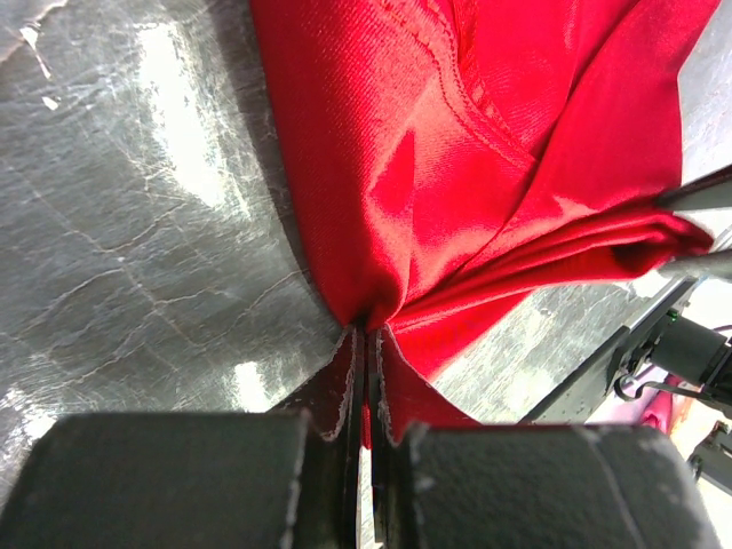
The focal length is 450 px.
Input: Estimate depth: the point at x=146, y=60.
a: 14.4 centimetres b: 2.3 centimetres c: 7.9 centimetres d: 4.3 centimetres
Output: c: 7.9 centimetres
Input: Tell me how far into the scene the point at x=170, y=130 sits, measured from the camera.
a: 8.7 centimetres b: 1.5 centimetres c: 4.8 centimetres d: 2.7 centimetres
Output: a: 8.7 centimetres
Input: The point at x=523, y=357 is further than the point at x=388, y=207 by how much?
a: 23.3 centimetres b: 15.9 centimetres
Output: b: 15.9 centimetres
Input: Check if the point at x=621, y=159 is closer to camera than the point at x=46, y=309.
a: No b: Yes
Output: a: No
Input: Give me the depth of the point at x=285, y=137.
a: 5.1 centimetres b: 3.7 centimetres c: 7.2 centimetres d: 10.1 centimetres
Output: d: 10.1 centimetres
Input: How much distance lies between the point at x=46, y=309 and the point at x=170, y=130, point to point?
a: 2.5 centimetres b: 4.2 centimetres c: 1.5 centimetres d: 7.2 centimetres
Output: b: 4.2 centimetres
Input: Next, the distance between the point at x=388, y=207 and the point at x=621, y=159.
a: 65.3 centimetres b: 15.5 centimetres c: 31.9 centimetres
Output: b: 15.5 centimetres
